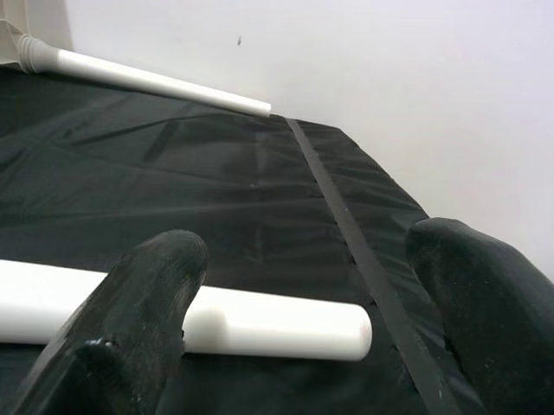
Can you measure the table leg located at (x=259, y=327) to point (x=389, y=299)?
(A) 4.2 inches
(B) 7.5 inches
A
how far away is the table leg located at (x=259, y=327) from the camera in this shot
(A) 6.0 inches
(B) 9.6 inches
A
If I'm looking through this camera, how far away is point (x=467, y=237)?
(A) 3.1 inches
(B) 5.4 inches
A
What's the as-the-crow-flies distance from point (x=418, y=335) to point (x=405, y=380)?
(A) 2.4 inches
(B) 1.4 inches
B
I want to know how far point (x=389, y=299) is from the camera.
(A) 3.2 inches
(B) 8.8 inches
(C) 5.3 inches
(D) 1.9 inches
B
